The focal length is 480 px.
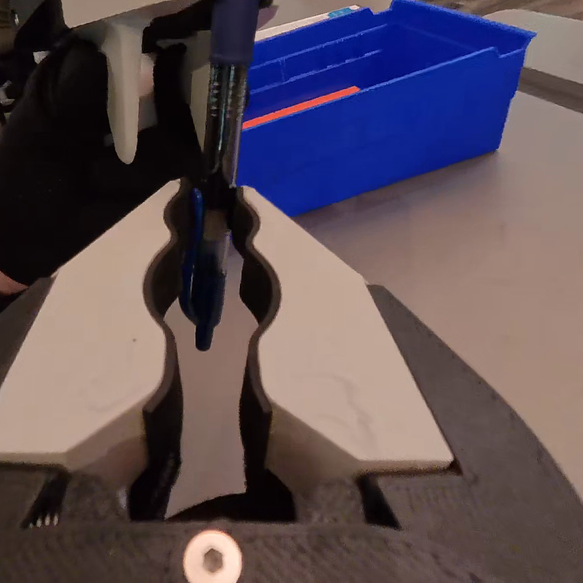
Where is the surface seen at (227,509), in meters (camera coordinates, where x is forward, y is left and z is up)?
(0.256, 0.037, -0.109)

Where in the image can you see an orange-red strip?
(301, 106)

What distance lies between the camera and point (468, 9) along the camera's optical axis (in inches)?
109.37

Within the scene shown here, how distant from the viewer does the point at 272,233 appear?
10.9 centimetres

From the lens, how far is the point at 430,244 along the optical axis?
1.254 ft

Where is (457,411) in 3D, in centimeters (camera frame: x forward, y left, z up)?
(7.8, -2.3, -1.7)

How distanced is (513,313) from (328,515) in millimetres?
295

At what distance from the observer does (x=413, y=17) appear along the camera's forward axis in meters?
0.505

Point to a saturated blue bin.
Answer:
(411, 111)

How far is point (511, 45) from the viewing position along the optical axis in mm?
403

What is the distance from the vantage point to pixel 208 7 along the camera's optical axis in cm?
13.1

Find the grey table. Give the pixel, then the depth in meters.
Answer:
(504, 253), 0.365 meters

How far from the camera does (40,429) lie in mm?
64

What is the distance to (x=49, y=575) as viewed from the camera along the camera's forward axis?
0.049 m
